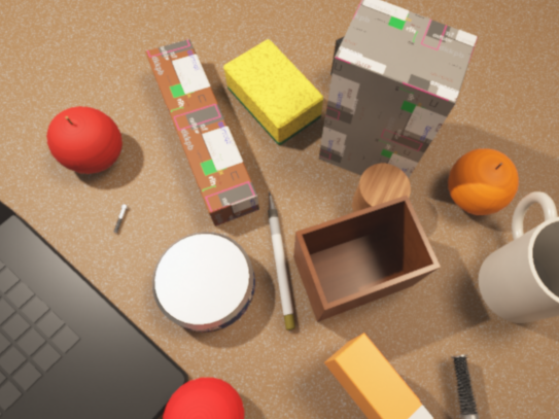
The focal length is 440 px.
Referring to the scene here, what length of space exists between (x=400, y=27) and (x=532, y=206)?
0.250 meters

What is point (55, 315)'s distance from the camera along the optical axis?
39.6 centimetres

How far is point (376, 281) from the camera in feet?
1.352

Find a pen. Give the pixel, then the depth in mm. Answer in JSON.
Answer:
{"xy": [281, 266], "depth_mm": 413}

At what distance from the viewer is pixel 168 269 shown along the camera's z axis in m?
0.387

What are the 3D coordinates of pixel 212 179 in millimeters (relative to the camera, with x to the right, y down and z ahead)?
(-60, -27, 413)

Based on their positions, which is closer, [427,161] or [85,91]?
[427,161]

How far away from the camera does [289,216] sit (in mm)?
440

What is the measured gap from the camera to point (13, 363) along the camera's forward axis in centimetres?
38.3

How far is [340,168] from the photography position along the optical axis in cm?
45.8

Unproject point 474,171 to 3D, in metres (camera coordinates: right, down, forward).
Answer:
(0.181, -0.036, 0.395)

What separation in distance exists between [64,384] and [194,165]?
0.692 feet

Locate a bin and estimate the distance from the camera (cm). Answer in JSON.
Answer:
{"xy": [362, 256], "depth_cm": 42.1}

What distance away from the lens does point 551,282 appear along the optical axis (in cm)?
40.7

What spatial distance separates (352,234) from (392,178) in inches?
2.50

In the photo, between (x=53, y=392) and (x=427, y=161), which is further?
(x=427, y=161)

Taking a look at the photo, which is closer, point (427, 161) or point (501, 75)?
point (427, 161)

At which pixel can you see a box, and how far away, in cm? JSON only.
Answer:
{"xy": [391, 88], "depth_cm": 31.7}

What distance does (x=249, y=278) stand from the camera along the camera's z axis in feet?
1.259

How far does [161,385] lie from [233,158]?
0.207 m
